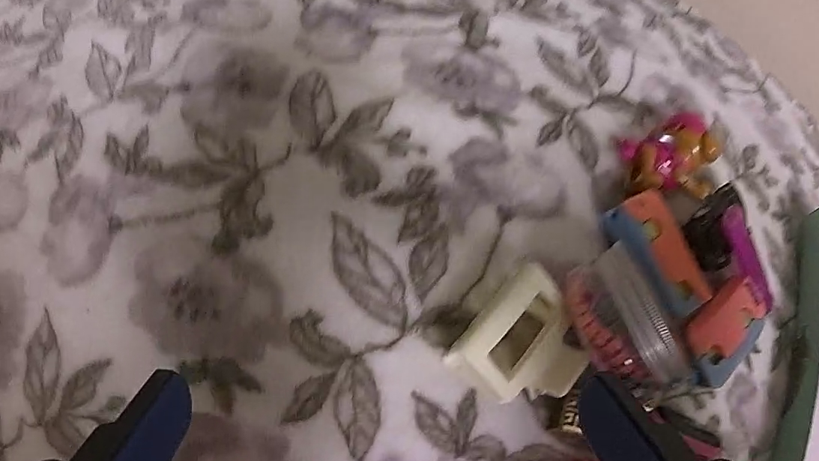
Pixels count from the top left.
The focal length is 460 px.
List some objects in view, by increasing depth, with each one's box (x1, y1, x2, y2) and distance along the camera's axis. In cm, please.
- clear round plastic container: [564, 243, 694, 399], 15.8 cm
- purple plastic object: [721, 205, 773, 312], 20.2 cm
- pink and orange toy: [618, 112, 722, 199], 22.8 cm

